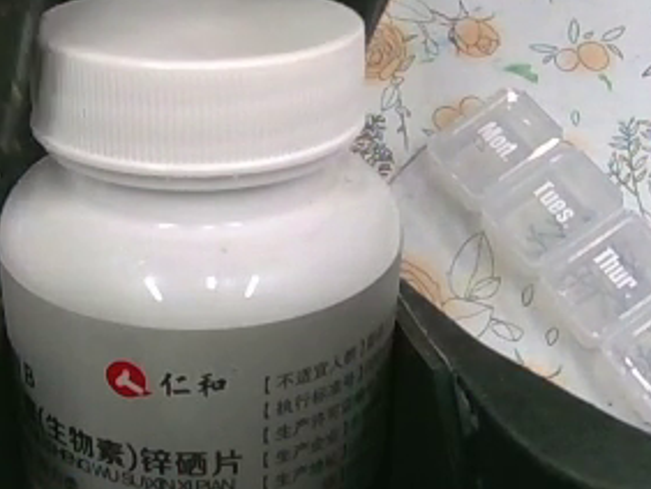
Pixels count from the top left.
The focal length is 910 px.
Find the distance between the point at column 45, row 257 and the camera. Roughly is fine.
I'd say 0.10 metres.
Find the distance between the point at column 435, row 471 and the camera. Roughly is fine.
I'd say 0.10 metres.
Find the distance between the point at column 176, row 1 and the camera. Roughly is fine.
I'd say 0.11 metres.
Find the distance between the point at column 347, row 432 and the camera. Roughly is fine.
I'd say 0.11 metres.
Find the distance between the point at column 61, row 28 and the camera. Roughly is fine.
I'd say 0.10 metres.
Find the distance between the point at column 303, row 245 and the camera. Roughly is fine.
I'd say 0.10 metres.
